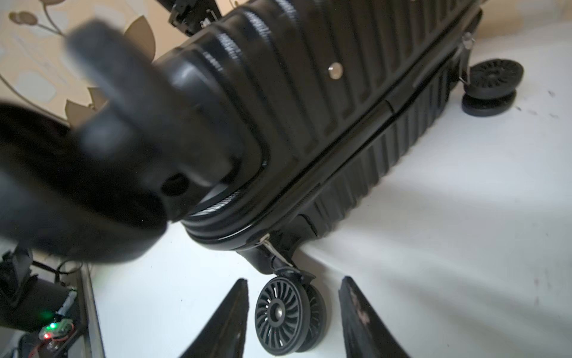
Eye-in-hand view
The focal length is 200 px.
what move, relative to the hand itself, reaches the black caster wheel located at (x=475, y=107)
[cm] No need to be exact. Right: 23 cm, up: 5 cm, forward: 20 cm
